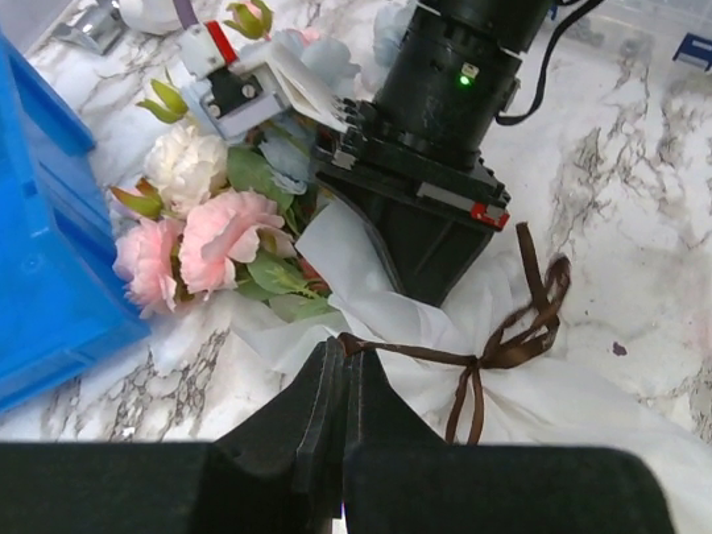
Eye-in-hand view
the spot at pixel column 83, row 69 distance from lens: 48.3cm.
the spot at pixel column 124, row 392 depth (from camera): 34.9cm.
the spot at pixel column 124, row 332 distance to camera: 32.2cm.
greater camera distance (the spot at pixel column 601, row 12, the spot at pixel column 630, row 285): The spot at pixel column 601, row 12.
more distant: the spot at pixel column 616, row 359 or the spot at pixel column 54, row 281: The spot at pixel column 54, row 281.
